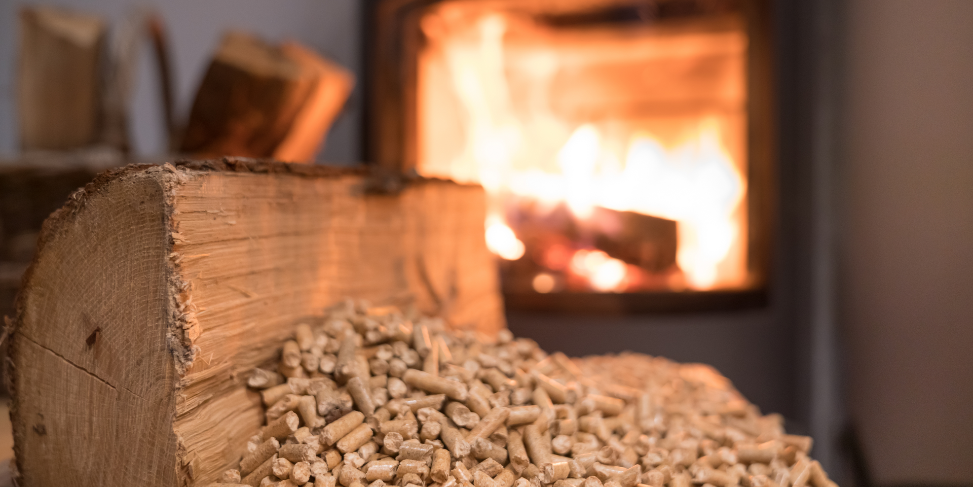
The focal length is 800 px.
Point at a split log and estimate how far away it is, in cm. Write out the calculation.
Pixel: (266, 100)
Endpoints: (190, 118), (353, 81)
Apparent span = sqrt((353 - 190)**2 + (118 - 81)**2) = 167 px
True span ~ 15.0 cm
Depth = focal length * true span / apparent span = 800 * 15.0 / 167 = 71.9 cm
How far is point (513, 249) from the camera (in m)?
0.80
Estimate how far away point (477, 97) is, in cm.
84.7
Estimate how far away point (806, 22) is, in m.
0.73
